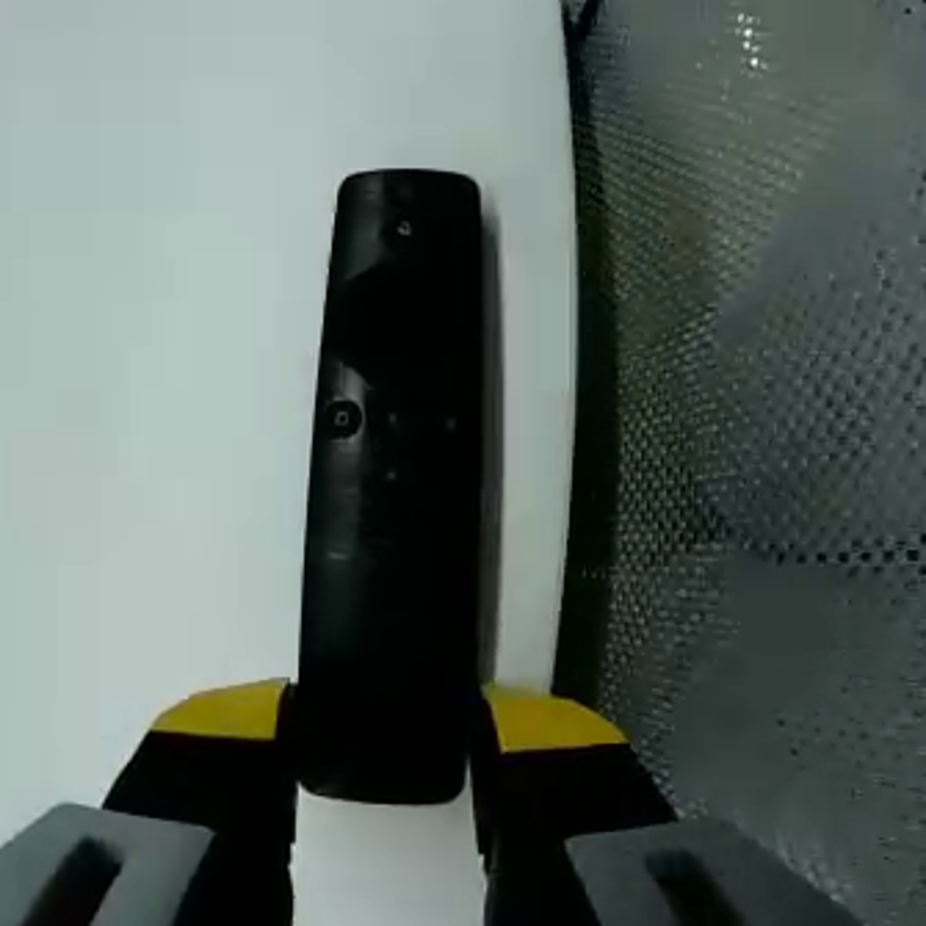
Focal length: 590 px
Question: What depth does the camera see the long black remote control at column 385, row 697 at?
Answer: It's roughly 10.7 cm from the lens.

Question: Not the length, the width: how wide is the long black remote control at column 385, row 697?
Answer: Probably around 3.5 cm.

